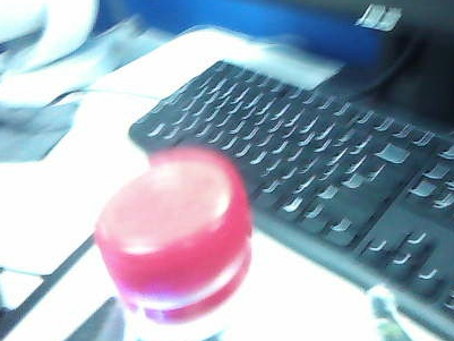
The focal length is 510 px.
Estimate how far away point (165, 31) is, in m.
0.857
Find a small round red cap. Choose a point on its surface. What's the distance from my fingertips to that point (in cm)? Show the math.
Where the fingertips would meet: pixel (244, 301), depth ≈ 9.6 cm
Small round red cap: pixel (174, 230), depth ≈ 9.6 cm
Forward = object depth - fingertip depth = 9.6 - 9.6 = 0.0 cm
Right of the fingertips ≈ -1.3 cm
Down from the fingertips ≈ -1.3 cm
Straight-line distance = √(forward² + right² + down²) = √(0.0² + (-1.3)² + (-1.3)²) = 1.8 cm
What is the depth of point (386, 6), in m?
0.370
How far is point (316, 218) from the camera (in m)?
0.386
